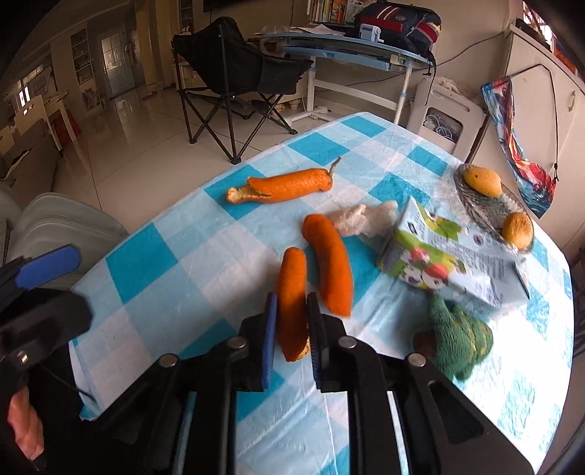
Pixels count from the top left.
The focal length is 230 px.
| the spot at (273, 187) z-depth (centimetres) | 17.8 |
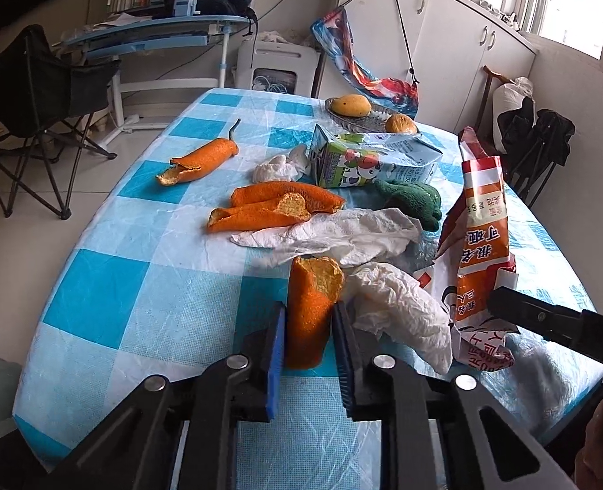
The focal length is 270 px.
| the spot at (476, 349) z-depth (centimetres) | 12.0 |
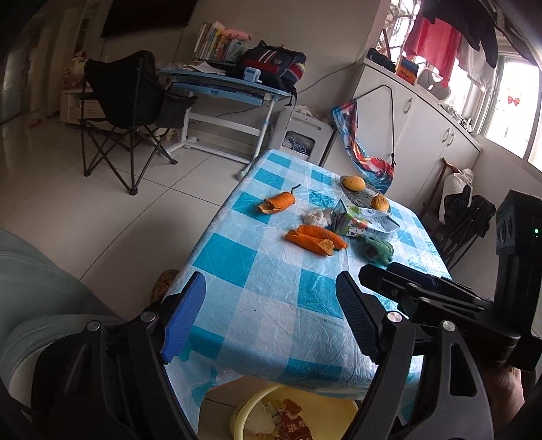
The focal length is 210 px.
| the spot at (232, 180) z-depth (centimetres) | 125.4 |
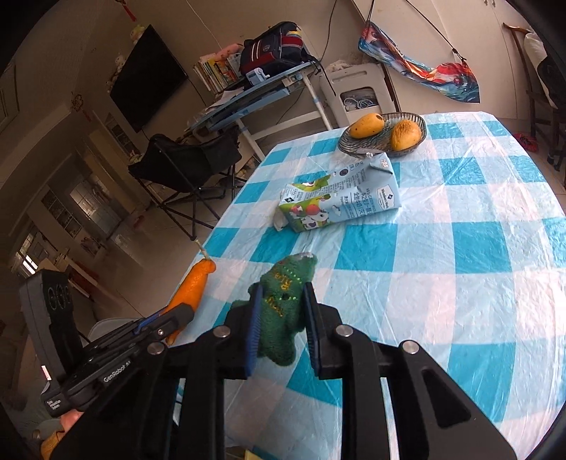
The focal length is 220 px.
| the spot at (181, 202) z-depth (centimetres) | 204.0 |
